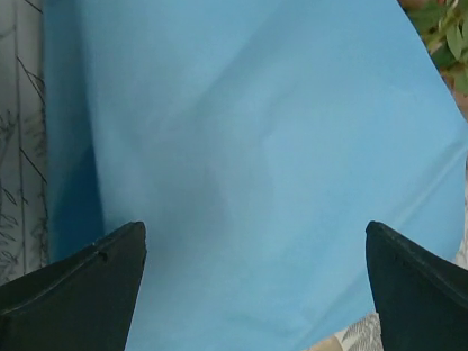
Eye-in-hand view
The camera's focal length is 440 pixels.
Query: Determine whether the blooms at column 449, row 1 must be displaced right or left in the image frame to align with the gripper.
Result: left
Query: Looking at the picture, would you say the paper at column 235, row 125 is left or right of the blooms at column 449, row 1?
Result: left
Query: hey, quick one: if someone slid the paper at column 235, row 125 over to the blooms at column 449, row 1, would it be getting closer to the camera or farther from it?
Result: farther
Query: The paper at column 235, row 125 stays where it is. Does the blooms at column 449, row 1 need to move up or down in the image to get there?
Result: down
